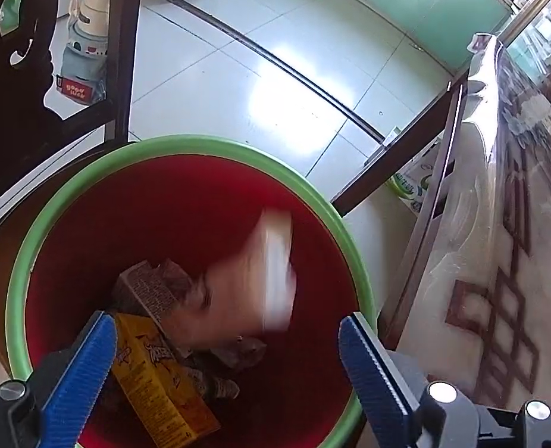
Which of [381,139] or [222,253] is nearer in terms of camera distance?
[222,253]

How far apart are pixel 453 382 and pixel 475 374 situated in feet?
0.065

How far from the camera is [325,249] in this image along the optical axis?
0.282m

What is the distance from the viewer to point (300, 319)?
323 millimetres

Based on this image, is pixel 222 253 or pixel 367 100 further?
pixel 367 100

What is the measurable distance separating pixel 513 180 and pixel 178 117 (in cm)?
105.1

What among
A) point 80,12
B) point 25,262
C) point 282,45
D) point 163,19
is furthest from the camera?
point 282,45

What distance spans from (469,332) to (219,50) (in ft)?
4.788

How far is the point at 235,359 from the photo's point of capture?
37.9 cm

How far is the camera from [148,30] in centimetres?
128.2

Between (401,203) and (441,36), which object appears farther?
(441,36)

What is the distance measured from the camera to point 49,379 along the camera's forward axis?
2.81 inches

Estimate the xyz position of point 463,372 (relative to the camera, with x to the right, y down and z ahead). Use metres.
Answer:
(0.107, 0.081, 0.172)

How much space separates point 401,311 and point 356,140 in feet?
4.276

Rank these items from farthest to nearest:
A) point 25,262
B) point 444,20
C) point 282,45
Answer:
point 444,20, point 282,45, point 25,262

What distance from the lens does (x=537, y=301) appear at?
0.236 m

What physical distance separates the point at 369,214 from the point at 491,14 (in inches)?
75.77

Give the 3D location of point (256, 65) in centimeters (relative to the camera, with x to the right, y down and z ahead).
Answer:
(-6.5, -65.5, 142.1)

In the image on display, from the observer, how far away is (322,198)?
0.282m

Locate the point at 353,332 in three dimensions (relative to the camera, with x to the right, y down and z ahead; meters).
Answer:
(0.024, 0.033, 0.107)

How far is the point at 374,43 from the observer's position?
6.537 feet

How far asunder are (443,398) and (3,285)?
0.465 metres

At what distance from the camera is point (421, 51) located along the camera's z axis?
2289mm
